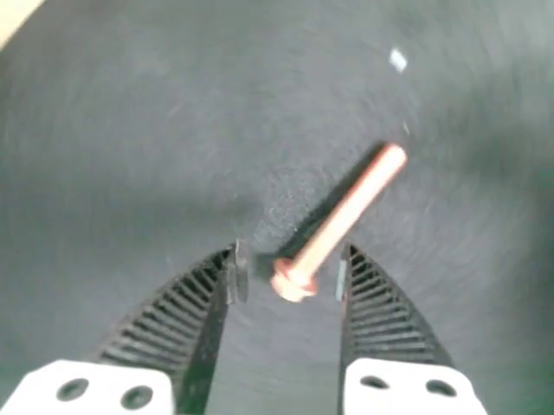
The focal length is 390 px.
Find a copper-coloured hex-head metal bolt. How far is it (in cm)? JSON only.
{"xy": [293, 281], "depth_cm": 15.7}
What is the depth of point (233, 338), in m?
0.186
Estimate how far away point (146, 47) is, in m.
0.134
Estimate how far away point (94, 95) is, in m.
0.141
